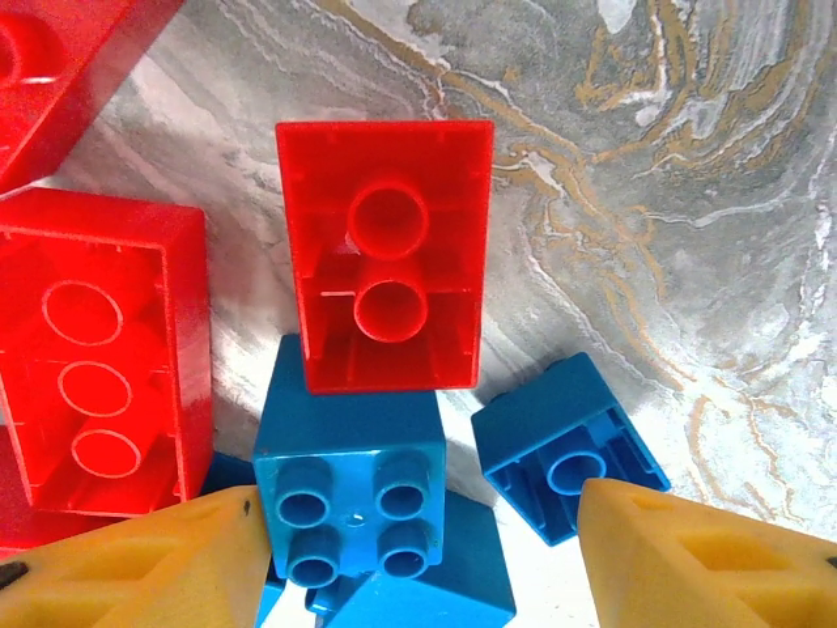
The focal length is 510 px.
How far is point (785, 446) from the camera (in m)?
0.14
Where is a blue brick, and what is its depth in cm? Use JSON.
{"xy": [463, 592], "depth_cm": 11.6}
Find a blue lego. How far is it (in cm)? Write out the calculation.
Position in the image: (556, 432)
Edges: (502, 494), (626, 415)
Span in pixels = sqrt((626 - 502)^2 + (494 - 415)^2) = 147 px
Real span: about 3.1 cm
Depth = focal length * real span / span in pixels = 510 * 3.1 / 147 = 10.8 cm
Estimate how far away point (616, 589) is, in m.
0.08
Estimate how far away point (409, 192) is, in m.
0.08
